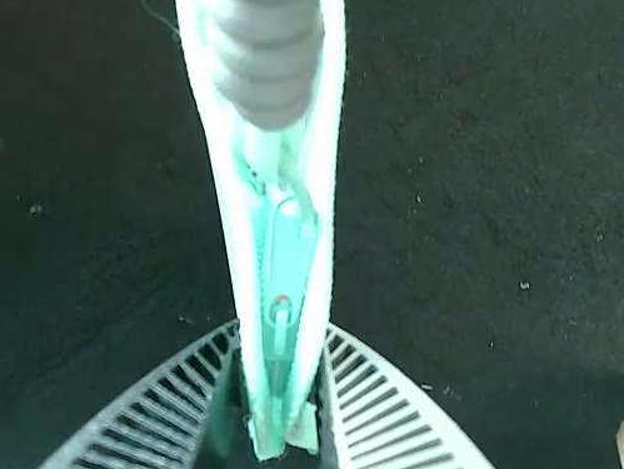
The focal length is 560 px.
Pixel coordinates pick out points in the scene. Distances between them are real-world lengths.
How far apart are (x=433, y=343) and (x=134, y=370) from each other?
16.6 centimetres

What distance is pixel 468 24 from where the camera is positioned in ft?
1.202

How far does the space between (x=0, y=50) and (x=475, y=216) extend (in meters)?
0.339

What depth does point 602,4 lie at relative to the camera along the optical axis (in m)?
0.360

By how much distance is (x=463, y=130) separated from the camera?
34.2 cm

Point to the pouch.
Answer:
(290, 220)

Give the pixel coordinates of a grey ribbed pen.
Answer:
[268, 40]

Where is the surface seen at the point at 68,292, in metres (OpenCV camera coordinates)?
(-0.143, 0.034, 0.332)

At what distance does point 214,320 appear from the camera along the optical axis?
0.318m

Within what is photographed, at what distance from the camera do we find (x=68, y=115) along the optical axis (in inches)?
14.66

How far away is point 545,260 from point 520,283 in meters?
0.019

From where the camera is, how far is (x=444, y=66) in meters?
0.358

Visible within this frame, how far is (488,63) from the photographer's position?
0.355 meters

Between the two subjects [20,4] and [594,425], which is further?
[20,4]

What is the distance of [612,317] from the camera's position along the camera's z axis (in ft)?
0.969

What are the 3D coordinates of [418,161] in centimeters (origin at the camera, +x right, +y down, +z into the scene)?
(6.3, -4.3, 33.8)

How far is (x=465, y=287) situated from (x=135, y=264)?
0.627ft
